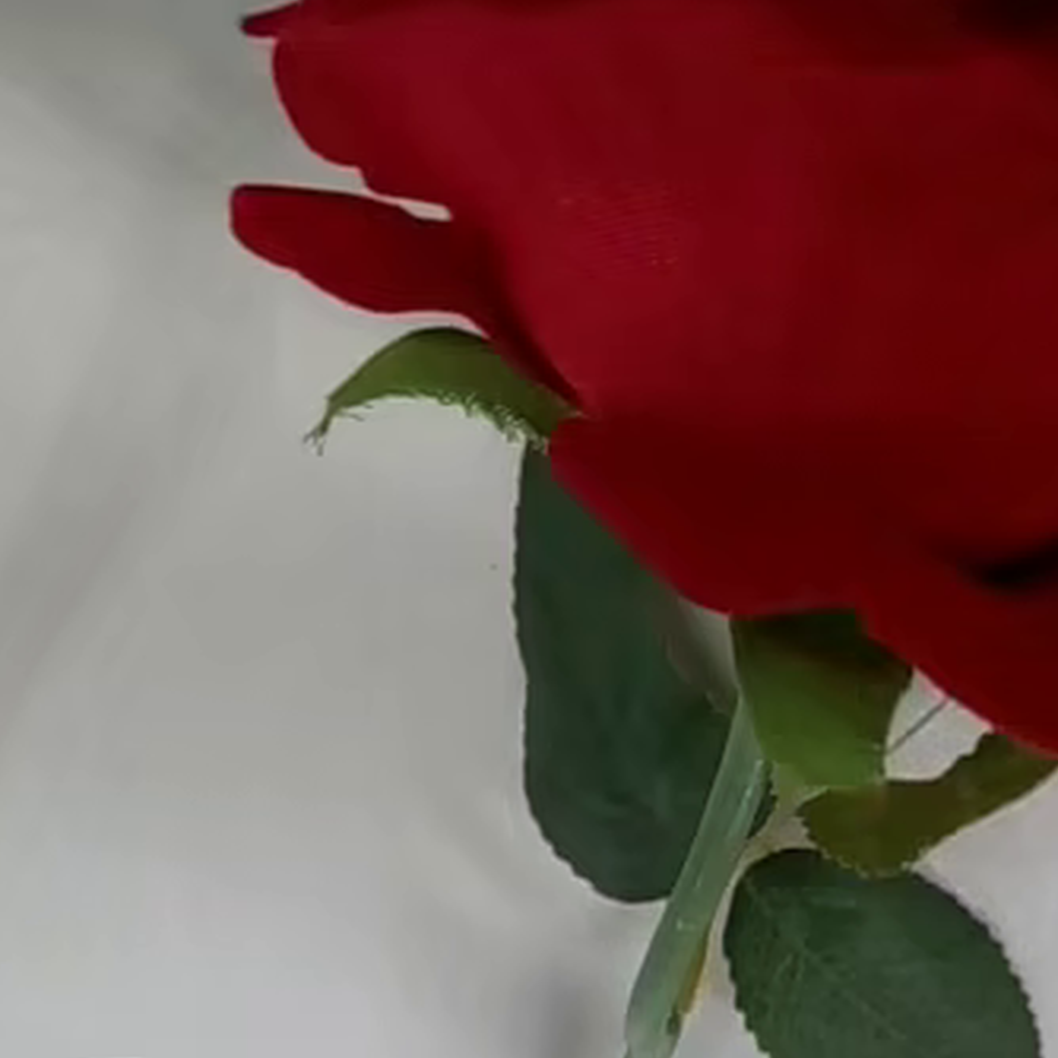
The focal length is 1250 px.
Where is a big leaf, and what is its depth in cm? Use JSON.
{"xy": [901, 999], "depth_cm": 16.2}
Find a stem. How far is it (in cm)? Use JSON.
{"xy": [657, 1005], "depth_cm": 16.9}
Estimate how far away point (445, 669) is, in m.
0.155
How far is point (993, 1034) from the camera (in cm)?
16.2
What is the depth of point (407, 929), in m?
0.172
